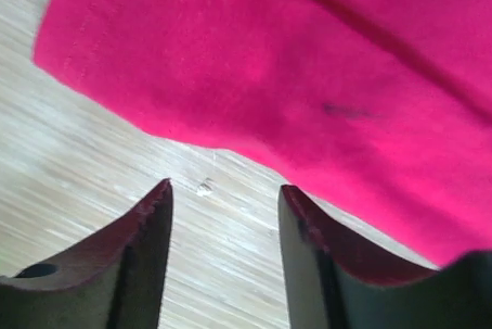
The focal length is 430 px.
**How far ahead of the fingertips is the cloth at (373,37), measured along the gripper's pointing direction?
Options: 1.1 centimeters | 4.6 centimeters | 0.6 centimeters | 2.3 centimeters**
4.6 centimeters

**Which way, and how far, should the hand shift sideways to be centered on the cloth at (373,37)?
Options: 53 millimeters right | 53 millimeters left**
53 millimeters right

